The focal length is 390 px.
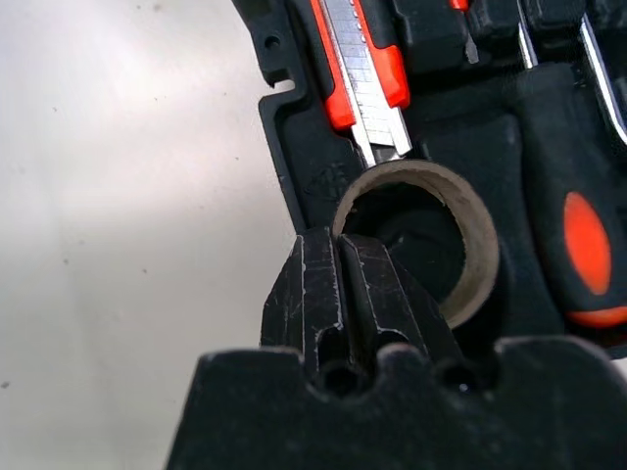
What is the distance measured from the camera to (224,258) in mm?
129

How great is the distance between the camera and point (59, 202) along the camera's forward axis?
0.131 m

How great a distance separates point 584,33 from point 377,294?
11.2 centimetres

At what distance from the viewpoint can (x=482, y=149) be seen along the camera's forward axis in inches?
4.49

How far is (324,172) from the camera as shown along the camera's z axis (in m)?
0.118

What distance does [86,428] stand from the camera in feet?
0.409

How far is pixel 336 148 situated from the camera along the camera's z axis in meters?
0.118

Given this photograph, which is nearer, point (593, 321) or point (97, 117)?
point (593, 321)

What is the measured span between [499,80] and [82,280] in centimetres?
15.1

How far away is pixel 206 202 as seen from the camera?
5.16 inches

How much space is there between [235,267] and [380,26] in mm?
87

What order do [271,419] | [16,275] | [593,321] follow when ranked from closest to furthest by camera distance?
[271,419] < [593,321] < [16,275]

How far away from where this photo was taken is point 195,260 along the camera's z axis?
12.9 centimetres

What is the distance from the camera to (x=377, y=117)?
0.377 feet

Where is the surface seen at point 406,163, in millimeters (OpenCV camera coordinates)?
(28, -20, 114)

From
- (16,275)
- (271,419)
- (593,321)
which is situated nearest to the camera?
(271,419)

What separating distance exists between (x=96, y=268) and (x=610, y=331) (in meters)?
0.157

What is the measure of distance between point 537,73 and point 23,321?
182 millimetres

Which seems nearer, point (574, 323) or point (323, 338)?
point (323, 338)

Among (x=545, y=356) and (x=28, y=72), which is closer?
(x=545, y=356)

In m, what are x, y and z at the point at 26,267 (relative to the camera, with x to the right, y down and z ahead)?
(-0.095, 0.012, 0.129)

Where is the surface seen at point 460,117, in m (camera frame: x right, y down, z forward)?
(0.046, -0.035, 0.119)

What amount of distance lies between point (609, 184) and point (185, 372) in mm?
140
